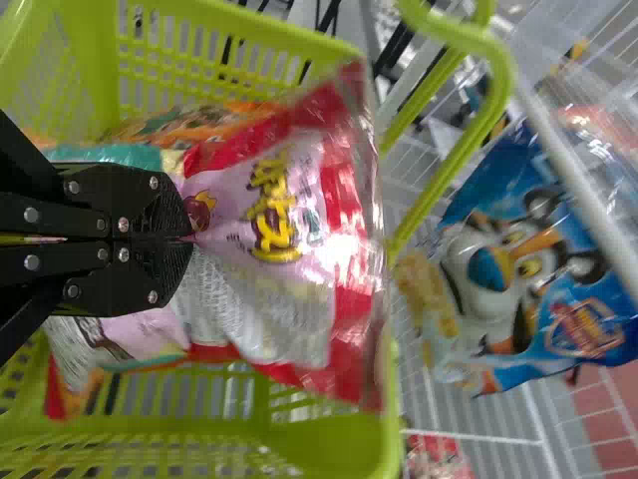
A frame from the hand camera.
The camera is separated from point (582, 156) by 0.39 m.
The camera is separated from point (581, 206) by 0.22 m.
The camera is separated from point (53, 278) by 0.11 m.
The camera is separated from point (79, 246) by 0.11 m.
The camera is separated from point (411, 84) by 0.45 m.
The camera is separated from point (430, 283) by 0.45 m.
